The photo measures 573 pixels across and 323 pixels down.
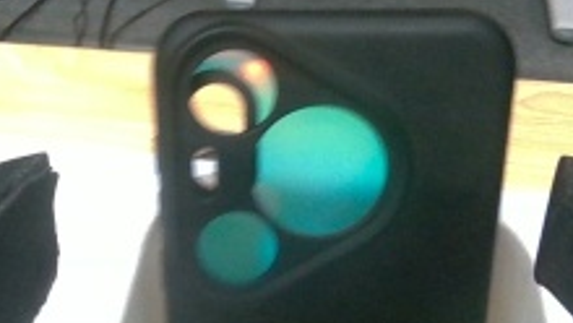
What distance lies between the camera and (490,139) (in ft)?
0.392

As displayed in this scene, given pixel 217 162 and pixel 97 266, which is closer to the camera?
pixel 217 162

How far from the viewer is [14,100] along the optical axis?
0.330m

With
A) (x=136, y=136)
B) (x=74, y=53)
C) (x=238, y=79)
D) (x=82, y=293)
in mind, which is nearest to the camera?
(x=238, y=79)

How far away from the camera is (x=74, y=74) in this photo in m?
0.344

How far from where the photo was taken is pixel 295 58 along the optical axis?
0.373 ft

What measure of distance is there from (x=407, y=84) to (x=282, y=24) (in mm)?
28

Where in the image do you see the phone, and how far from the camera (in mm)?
[337,233], 124 mm

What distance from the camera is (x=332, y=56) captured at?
0.114 m

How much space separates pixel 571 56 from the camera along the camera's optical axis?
1290mm

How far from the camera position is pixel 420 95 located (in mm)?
117

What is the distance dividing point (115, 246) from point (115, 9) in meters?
1.268

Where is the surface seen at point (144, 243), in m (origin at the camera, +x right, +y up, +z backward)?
(-0.035, -0.020, -0.138)

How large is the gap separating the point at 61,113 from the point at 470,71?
265 millimetres

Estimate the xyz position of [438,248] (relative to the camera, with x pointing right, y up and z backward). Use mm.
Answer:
(32, -19, -125)

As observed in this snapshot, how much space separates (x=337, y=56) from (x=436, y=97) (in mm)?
22

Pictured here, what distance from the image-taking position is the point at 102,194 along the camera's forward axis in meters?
0.263

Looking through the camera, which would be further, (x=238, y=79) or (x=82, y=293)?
(x=82, y=293)
